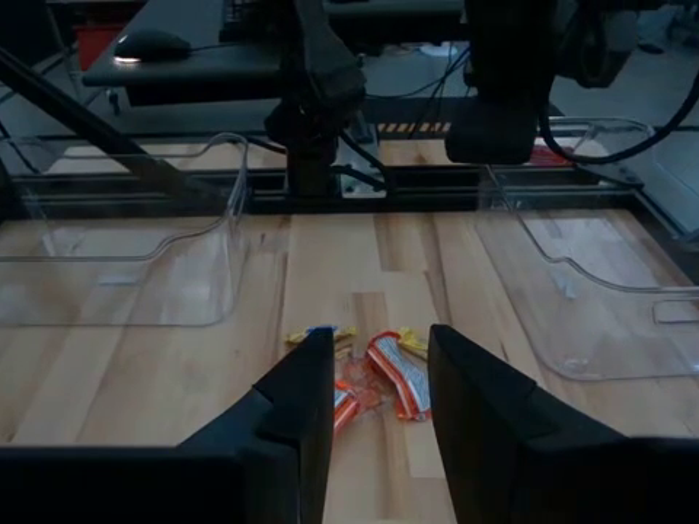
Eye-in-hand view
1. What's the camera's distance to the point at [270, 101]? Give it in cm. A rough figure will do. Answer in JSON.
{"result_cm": 78}
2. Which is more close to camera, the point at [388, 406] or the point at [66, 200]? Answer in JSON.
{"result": "point at [388, 406]"}
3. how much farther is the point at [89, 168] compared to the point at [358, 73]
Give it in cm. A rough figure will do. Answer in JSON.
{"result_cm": 10}
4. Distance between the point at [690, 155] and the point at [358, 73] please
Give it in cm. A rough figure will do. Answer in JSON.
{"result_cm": 271}
